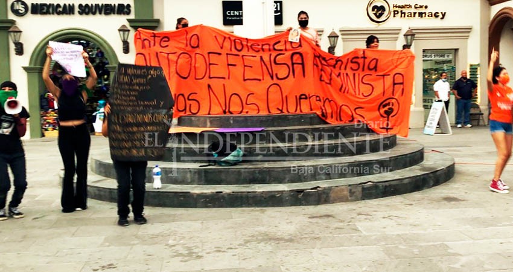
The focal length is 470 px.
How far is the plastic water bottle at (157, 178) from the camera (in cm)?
622.7
